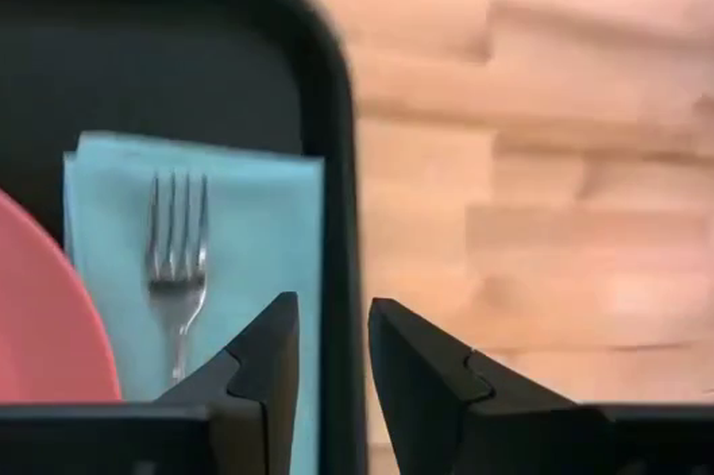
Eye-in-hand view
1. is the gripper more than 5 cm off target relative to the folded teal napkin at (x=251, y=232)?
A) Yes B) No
B
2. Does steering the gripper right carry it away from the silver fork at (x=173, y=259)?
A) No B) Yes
B
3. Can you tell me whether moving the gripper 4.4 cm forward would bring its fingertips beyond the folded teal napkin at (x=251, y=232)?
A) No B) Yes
A
